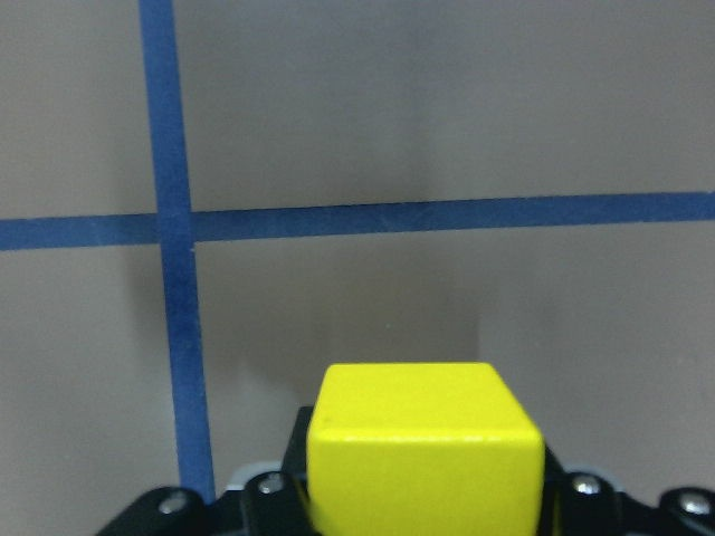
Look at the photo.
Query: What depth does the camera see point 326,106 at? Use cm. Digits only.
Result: 17.0
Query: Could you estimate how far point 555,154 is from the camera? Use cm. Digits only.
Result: 17.7
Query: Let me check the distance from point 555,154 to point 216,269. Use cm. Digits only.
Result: 12.1
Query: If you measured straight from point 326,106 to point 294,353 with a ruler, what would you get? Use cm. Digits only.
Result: 8.3
